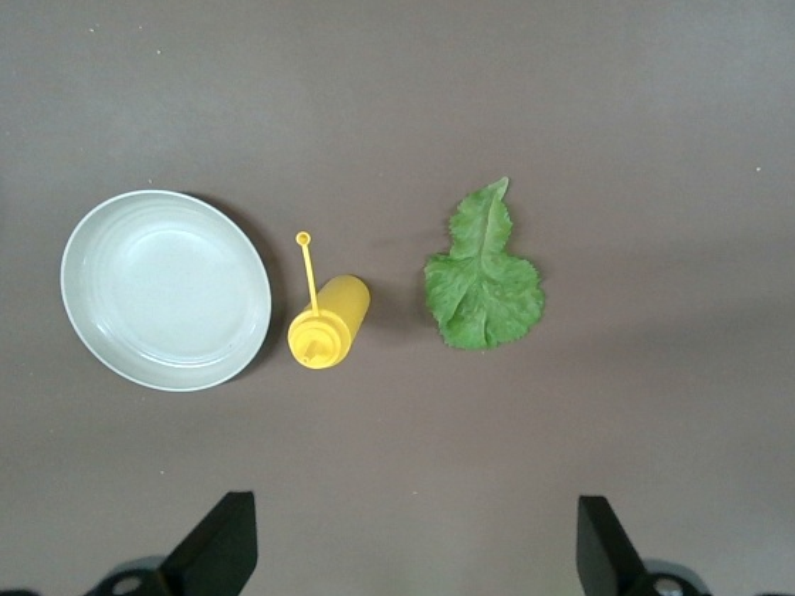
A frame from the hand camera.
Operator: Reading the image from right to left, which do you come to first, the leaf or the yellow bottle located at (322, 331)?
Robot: the leaf
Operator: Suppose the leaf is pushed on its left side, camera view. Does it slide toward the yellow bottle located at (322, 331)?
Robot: no
